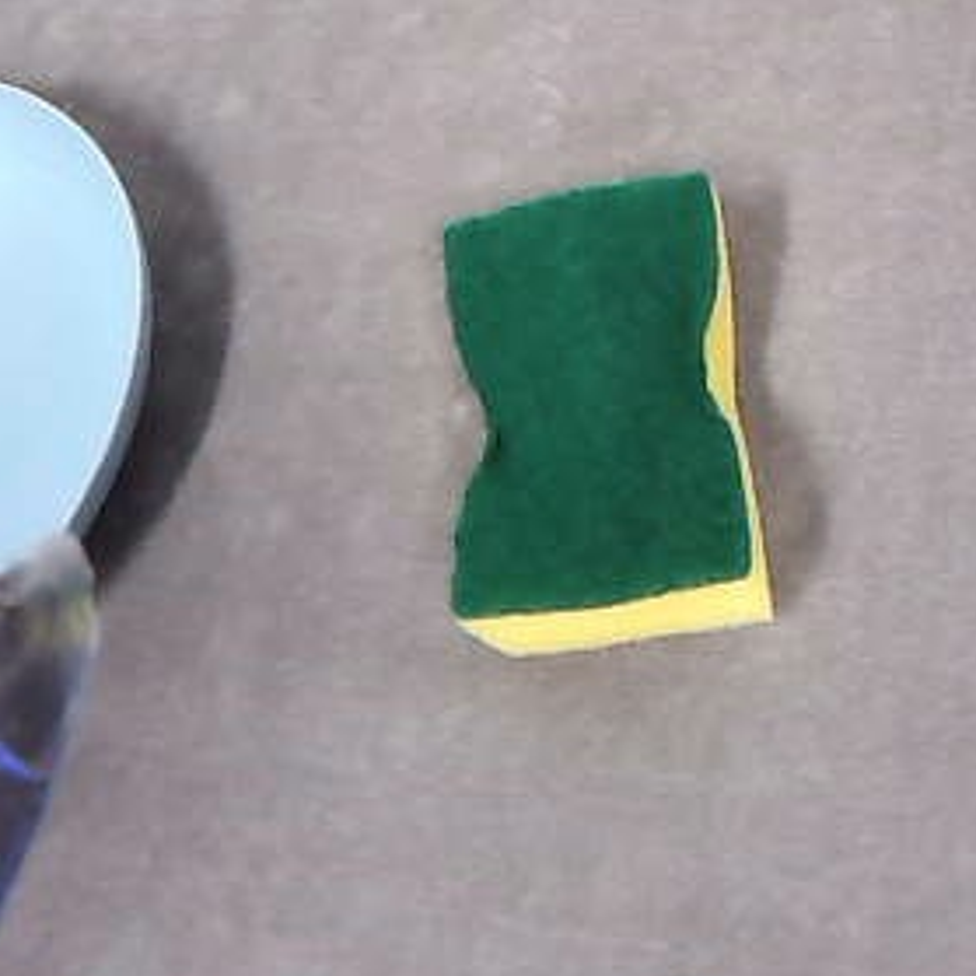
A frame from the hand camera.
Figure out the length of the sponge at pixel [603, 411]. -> 4.1 in
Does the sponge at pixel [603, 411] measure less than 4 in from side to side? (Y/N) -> Y
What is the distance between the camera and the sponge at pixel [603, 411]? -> 13.6 in
